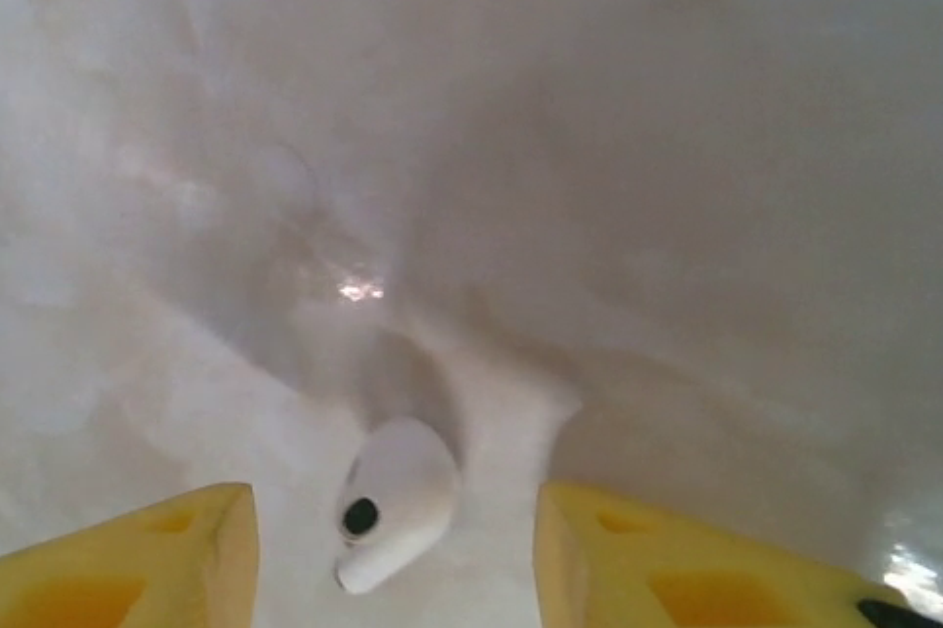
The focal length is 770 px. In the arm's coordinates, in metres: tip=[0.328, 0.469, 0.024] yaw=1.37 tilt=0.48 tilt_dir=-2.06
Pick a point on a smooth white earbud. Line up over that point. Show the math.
Smooth white earbud: at (398, 503)
Going straight down, the gripper lands at: (396, 520)
Gap right in the picture ≈ 0.000 m
Gap up in the picture ≈ 0.003 m
Picture right, in the arm's axes = (cos(yaw), sin(yaw)) = (cos(1.37), sin(1.37)) = (0.199, 0.980)
Picture up, in the arm's axes = (-sin(yaw), cos(yaw)) = (-0.980, 0.199)
Move = gap right × picture right + gap up × picture up = 0.000 × (0.199, 0.980) + 0.003 × (-0.980, 0.199) = (-0.003, 0.001) m
Target = tip + move = (0.328, 0.469) + (-0.003, 0.001) = (0.325, 0.470) m
Length of the move = √((-0.003)² + 0.001²) = 0.003 m
Lined up before moving (within 0.02 m)? 0.003 < 0.02, so yes
